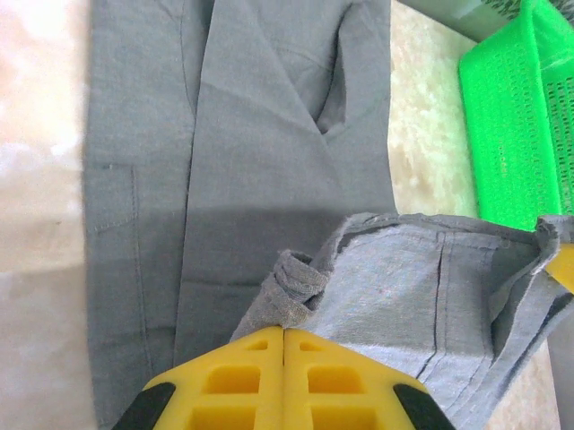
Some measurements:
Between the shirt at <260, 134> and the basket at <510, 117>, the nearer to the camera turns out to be the shirt.
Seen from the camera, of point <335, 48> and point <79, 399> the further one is point <335, 48>.
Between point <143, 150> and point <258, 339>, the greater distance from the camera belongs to point <143, 150>.
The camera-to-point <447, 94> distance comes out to 18 inches.
